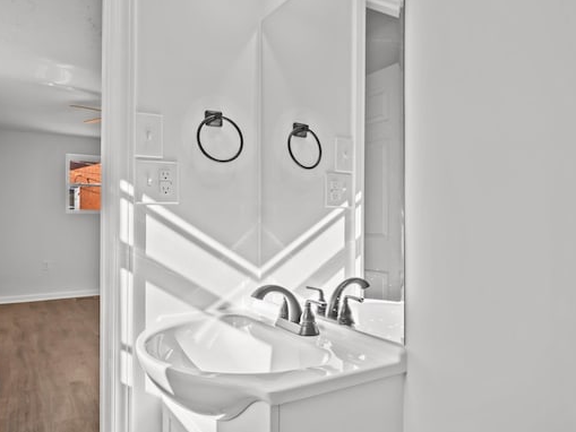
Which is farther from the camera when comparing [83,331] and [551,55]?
[83,331]

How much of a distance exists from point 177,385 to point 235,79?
1134 mm

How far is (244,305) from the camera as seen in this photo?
169 cm

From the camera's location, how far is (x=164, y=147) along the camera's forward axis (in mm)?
1530

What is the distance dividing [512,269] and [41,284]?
21.3 ft

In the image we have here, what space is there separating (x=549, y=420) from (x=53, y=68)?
13.2 ft

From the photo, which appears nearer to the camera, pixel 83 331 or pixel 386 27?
pixel 386 27

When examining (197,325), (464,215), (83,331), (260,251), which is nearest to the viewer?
(464,215)

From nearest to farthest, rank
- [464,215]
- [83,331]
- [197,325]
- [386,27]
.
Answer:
[464,215] < [386,27] < [197,325] < [83,331]

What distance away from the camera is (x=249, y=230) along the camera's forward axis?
5.60 ft

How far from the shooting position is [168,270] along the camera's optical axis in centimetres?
154

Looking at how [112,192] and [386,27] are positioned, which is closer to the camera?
[386,27]

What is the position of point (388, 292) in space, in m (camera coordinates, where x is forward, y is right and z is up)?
(1.17, 0.26, -0.20)

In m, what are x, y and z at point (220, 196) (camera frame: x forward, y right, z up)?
(1.64, -0.25, 0.07)

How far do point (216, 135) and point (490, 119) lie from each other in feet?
3.24

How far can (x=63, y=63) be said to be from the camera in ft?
11.7

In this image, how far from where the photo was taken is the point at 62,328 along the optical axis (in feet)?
14.9

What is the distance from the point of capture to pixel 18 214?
5907 millimetres

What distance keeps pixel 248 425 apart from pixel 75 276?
20.1ft

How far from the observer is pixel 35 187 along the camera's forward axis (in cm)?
602

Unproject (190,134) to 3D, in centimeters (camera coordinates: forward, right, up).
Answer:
(159, -34, 29)

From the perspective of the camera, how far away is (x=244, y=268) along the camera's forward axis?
66.6 inches

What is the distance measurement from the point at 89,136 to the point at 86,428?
4793 mm
